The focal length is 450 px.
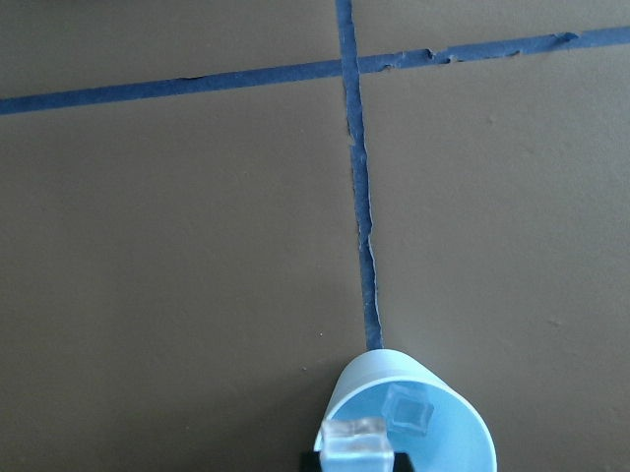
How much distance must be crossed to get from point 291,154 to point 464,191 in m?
0.105

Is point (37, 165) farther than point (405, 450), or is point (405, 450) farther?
point (37, 165)

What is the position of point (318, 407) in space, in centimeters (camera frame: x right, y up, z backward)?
(0.1, -10.5, -27.7)

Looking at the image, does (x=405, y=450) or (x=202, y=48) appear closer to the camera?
(x=405, y=450)

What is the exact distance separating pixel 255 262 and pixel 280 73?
4.53 inches

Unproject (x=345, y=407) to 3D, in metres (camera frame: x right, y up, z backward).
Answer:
(0.017, -0.100, -0.264)

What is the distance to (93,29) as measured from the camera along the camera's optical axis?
279mm

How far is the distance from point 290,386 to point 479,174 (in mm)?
171

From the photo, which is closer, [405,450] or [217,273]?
[405,450]

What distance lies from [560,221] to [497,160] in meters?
0.051

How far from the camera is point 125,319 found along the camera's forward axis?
0.927ft

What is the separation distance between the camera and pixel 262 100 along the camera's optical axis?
10.81 inches

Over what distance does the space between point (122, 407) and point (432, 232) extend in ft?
0.721

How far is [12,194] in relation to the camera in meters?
0.285

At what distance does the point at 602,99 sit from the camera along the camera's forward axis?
10.37 inches

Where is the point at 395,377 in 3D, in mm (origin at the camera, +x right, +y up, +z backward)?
(33, -60, -191)

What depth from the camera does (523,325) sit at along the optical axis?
26.9cm

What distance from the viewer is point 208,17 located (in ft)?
0.904

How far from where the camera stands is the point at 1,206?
285 mm

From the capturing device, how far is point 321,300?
0.275 meters

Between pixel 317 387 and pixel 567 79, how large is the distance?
9.24 inches
